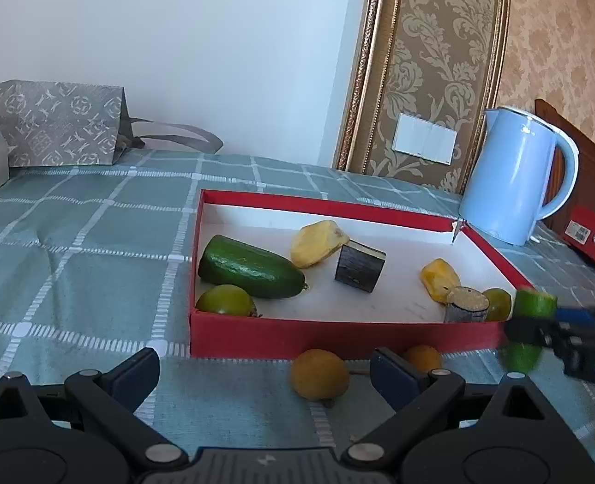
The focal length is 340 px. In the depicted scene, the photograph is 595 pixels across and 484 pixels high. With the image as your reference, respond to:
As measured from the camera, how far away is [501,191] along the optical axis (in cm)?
52.4

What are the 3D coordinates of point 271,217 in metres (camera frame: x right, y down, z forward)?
(-0.026, -0.025, 0.348)

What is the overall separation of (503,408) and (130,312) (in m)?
0.207

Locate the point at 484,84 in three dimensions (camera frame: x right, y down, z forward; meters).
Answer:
(0.488, -0.409, 0.729)

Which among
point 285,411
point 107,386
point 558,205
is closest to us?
point 107,386

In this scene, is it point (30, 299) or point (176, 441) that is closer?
point (176, 441)

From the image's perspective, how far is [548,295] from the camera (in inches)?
7.38

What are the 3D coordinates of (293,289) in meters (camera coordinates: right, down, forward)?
(-0.002, 0.033, 0.235)

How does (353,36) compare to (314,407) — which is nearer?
(314,407)

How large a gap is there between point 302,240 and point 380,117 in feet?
1.796

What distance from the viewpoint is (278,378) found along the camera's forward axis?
0.595 ft

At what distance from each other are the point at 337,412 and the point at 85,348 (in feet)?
0.478

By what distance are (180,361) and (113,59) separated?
0.724 meters

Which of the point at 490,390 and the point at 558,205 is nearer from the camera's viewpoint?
the point at 490,390

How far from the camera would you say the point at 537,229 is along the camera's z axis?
70.4 centimetres

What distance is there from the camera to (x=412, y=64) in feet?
2.220

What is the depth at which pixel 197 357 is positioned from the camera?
0.591ft

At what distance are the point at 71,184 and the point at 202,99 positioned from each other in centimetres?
42.1

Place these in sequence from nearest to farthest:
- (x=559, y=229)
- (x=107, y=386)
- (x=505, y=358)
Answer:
(x=107, y=386), (x=505, y=358), (x=559, y=229)

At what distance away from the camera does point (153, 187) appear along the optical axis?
15.73 inches

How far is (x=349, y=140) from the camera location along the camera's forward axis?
71.7 cm

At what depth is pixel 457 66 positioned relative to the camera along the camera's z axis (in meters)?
0.696

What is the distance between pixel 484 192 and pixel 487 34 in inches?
19.27
